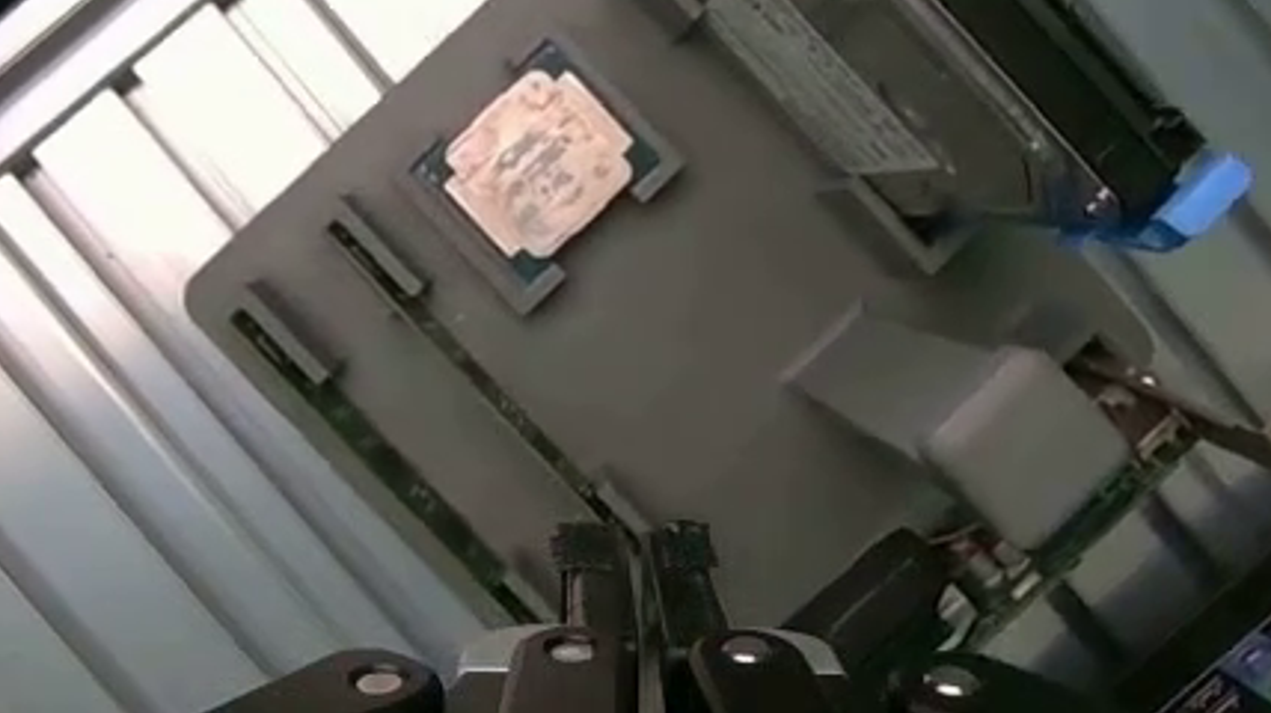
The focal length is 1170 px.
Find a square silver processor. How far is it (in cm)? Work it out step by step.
Pixel: (538, 167)
Edge pixels: (476, 222), (603, 105)
Span in the image = √((603 - 476)² + (222 - 105)²) = 173 px
Real span ≈ 4.9 cm
Distance from the camera = focal length × real span / span in the image = 1170 × 4.9 / 173 = 33.1 cm
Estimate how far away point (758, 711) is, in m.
0.097
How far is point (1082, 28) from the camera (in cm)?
20.3
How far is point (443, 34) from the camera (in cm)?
35.2
